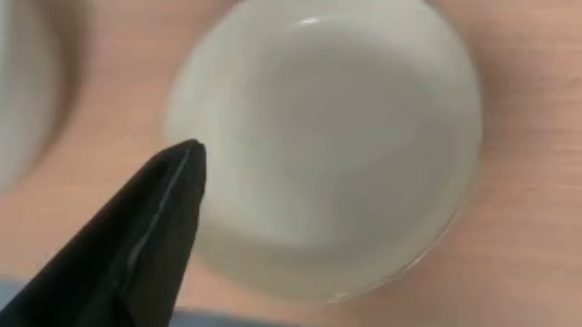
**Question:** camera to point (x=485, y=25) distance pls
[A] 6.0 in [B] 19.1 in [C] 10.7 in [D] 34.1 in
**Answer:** C

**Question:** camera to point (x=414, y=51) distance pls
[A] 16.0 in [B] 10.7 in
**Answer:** B

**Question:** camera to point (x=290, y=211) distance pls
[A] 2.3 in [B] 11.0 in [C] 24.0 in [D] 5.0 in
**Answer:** B

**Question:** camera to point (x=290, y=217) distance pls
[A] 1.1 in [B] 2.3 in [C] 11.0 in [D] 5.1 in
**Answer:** C

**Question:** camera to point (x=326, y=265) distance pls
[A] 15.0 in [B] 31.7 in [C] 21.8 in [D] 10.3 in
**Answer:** D

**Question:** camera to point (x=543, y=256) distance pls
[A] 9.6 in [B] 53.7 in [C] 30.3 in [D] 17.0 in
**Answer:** A

